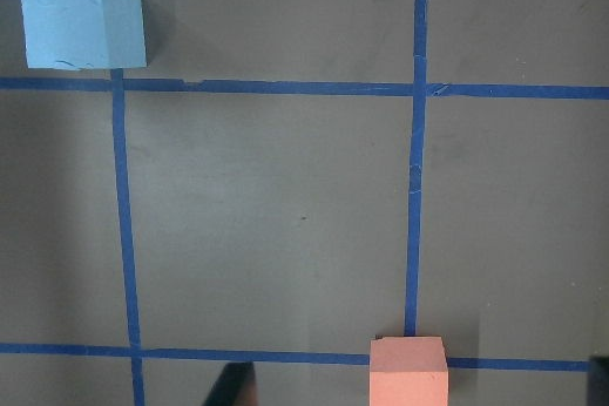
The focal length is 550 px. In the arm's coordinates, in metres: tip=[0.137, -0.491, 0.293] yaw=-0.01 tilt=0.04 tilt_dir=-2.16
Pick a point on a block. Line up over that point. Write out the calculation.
Block: at (407, 365)
Going straight down, the gripper lands at: (402, 198)
Error right in the image ≈ 0.002 m
Error up in the image ≈ -0.123 m
Image right, in the arm's axes = (cos(yaw), sin(yaw)) = (cos(-0.01), sin(-0.01)) = (1.000, -0.010)
Image up, in the arm's axes = (-sin(yaw), cos(yaw)) = (0.010, 1.000)
Move = error right × image right + error up × image up = 0.002 × (1.000, -0.010) + (-0.123) × (0.010, 1.000) = (0.001, -0.123) m
Target = tip + move = (0.137, -0.491) + (0.001, -0.123) = (0.138, -0.614) m
Distance to move = √(0.001² + (-0.123)²) = 0.123 m
Lined up before the move (within 0.02 m)? 0.123 ≥ 0.02, so no
